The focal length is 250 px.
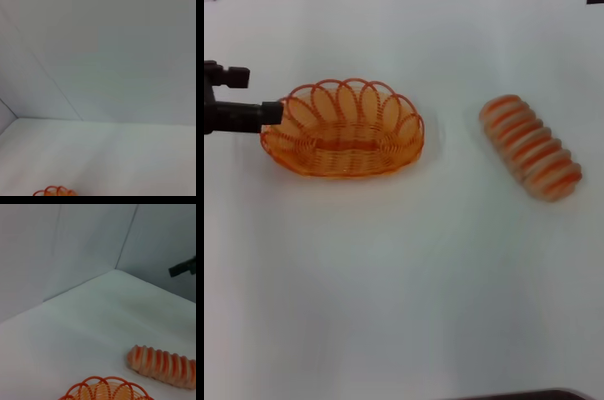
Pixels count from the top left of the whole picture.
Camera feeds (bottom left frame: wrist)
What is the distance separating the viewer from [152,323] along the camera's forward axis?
2.160 feet

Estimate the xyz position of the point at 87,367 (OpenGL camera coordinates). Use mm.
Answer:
(-20, -120, -456)

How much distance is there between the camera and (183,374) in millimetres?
447

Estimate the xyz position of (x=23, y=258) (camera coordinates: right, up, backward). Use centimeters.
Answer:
(-14.4, 8.4, -47.7)

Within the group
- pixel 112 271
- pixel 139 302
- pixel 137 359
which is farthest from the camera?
pixel 112 271

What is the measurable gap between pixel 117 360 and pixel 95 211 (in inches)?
14.58

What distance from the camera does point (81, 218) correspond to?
58.5cm

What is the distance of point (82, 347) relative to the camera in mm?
498

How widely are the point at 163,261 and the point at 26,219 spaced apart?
0.560 meters

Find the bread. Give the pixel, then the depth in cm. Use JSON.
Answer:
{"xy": [166, 367], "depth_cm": 44.9}

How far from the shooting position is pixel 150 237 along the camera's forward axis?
2.829ft

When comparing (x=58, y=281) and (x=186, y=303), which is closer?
(x=58, y=281)

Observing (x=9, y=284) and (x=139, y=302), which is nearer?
(x=9, y=284)

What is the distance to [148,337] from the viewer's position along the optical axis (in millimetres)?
597

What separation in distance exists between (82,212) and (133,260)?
37.6cm

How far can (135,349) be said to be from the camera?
0.475 metres

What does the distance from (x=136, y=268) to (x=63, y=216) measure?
1.485ft

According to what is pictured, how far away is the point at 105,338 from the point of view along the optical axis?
544mm
